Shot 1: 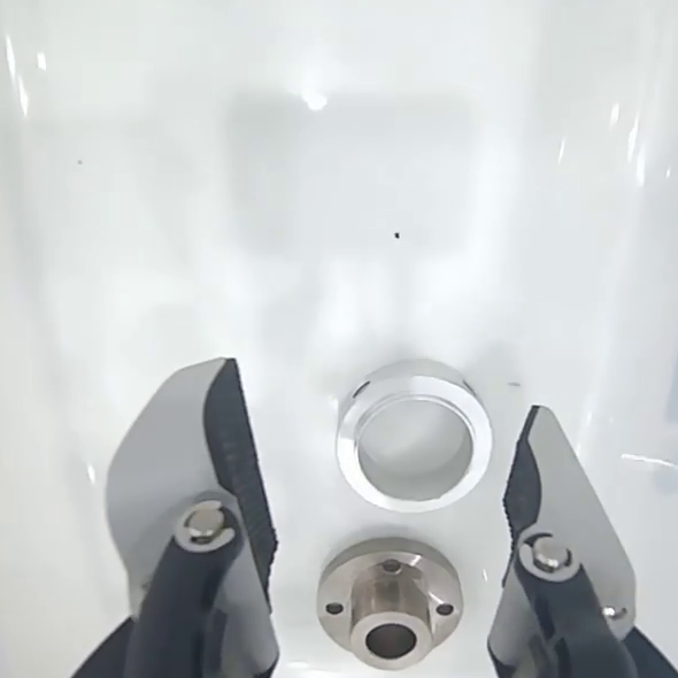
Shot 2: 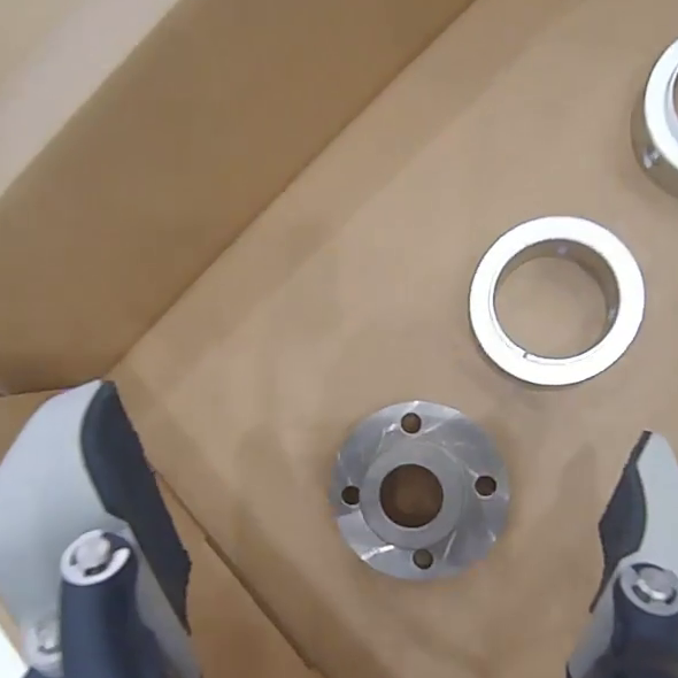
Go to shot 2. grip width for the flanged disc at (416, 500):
54 millimetres
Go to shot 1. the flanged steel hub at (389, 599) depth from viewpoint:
194 millimetres
